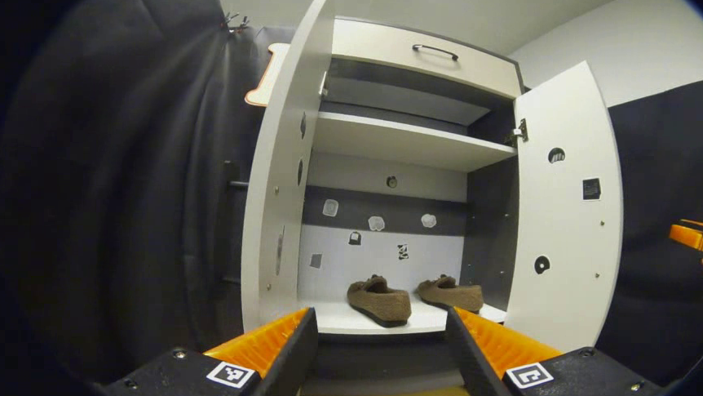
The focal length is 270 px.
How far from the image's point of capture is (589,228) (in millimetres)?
291

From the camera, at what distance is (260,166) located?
0.188m

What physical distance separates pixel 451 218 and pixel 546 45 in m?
1.750

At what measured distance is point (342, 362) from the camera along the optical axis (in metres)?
0.546

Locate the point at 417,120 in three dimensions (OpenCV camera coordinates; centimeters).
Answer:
(19.7, -27.2, 75.2)

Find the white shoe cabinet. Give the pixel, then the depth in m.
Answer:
(400, 144), 0.595 m

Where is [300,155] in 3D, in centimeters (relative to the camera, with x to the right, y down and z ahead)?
(-6.8, -6.3, 33.4)

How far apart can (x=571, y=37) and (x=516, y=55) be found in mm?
549

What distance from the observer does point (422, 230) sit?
729mm

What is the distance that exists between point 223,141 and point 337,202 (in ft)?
1.435

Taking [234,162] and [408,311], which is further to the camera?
[234,162]

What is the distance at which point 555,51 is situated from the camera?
43.46 inches

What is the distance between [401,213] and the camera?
72.9 centimetres

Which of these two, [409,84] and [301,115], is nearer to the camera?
[301,115]

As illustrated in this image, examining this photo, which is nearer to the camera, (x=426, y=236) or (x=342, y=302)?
(x=342, y=302)

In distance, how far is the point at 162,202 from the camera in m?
0.581

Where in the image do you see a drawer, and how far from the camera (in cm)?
(424, 58), 51.1 cm

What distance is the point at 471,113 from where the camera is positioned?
2.176 ft

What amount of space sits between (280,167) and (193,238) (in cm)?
64.1
